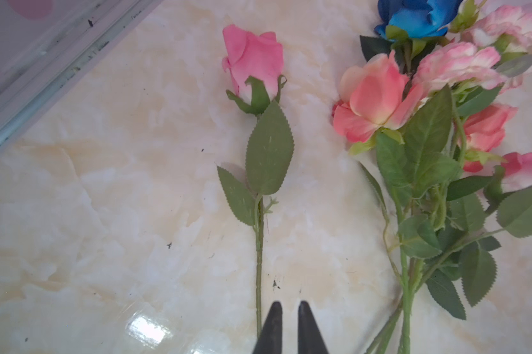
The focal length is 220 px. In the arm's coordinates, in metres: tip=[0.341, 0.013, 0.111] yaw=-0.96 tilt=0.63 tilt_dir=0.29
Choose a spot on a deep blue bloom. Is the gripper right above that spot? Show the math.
Deep blue bloom: pixel (421, 16)
Where the gripper would land: (260, 267)
Error right in the picture ≈ 0.145 m
Error up in the picture ≈ 0.222 m
Picture right, in the arm's axes = (cos(yaw), sin(yaw)) = (cos(-0.96), sin(-0.96)) = (0.574, -0.819)
Picture up, in the arm's axes = (-sin(yaw), cos(yaw)) = (0.819, 0.574)
Move = error right × picture right + error up × picture up = 0.145 × (0.574, -0.819) + 0.222 × (0.819, 0.574) = (0.265, 0.009) m
Target = tip + move = (0.341, 0.013) + (0.265, 0.009) = (0.606, 0.022) m
Length of the move = √(0.265² + 0.009²) = 0.265 m
Lined up (within 0.02 m)? 0.265 ≥ 0.02, so no
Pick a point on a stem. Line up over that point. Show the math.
Stem: pixel (393, 318)
Where the gripper would land: (260, 267)
Error right in the picture ≈ 0.132 m
Error up in the picture ≈ -0.051 m
Picture right, in the arm's axes = (cos(yaw), sin(yaw)) = (cos(-0.96), sin(-0.96)) = (0.574, -0.819)
Picture up, in the arm's axes = (-sin(yaw), cos(yaw)) = (0.819, 0.574)
Move = error right × picture right + error up × picture up = 0.132 × (0.574, -0.819) + (-0.051) × (0.819, 0.574) = (0.034, -0.137) m
Target = tip + move = (0.341, 0.013) + (0.034, -0.137) = (0.375, -0.124) m
Length of the move = √(0.034² + (-0.137)²) = 0.141 m
Already lined up (within 0.02 m)? 0.141 ≥ 0.02, so no
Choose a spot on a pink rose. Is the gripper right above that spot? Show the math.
Pink rose: pixel (372, 105)
Where the gripper would land: (260, 267)
Error right in the picture ≈ 0.091 m
Error up in the picture ≈ 0.134 m
Picture right, in the arm's axes = (cos(yaw), sin(yaw)) = (cos(-0.96), sin(-0.96)) = (0.574, -0.819)
Picture up, in the arm's axes = (-sin(yaw), cos(yaw)) = (0.819, 0.574)
Move = error right × picture right + error up × picture up = 0.091 × (0.574, -0.819) + 0.134 × (0.819, 0.574) = (0.162, 0.002) m
Target = tip + move = (0.341, 0.013) + (0.162, 0.002) = (0.503, 0.015) m
Length of the move = √(0.162² + 0.002²) = 0.162 m
Lined up (within 0.02 m)? 0.162 ≥ 0.02, so no
